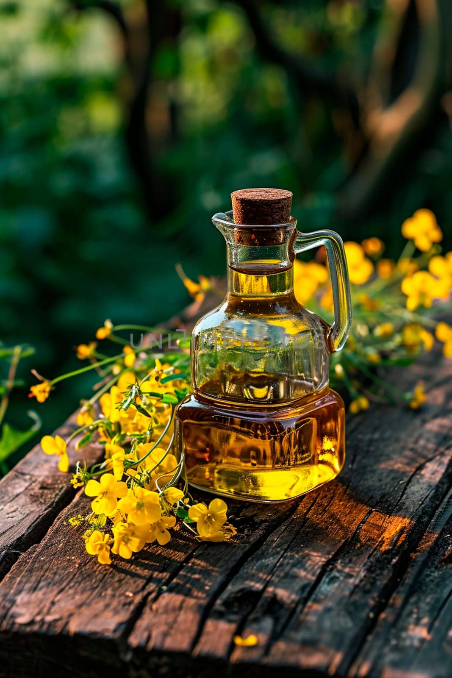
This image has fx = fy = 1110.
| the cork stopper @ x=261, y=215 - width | 0.031 m |
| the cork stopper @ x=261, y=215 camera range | 0.518 m |
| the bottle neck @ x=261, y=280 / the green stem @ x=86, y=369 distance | 0.112 m |
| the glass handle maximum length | 0.059 m |
